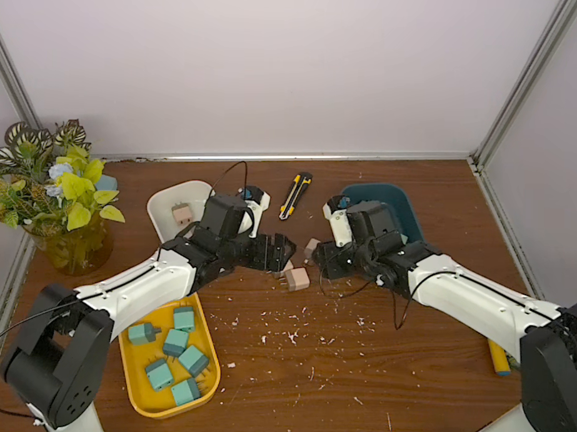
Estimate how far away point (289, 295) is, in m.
0.97
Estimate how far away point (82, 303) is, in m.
0.50
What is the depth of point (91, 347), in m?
0.46
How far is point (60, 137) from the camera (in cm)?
90.4
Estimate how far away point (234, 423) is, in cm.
81.2
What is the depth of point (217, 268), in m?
0.70
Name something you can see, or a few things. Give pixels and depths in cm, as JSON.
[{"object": "teal plug", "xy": [194, 361], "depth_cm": 85.3}, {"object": "teal plug", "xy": [175, 341], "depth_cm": 88.7}, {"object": "potted green plant", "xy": [50, 184], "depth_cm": 84.8}, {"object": "yellow black utility knife", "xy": [301, 181], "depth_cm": 116.1}]
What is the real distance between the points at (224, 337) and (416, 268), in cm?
44.8
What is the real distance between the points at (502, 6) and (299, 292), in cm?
75.3
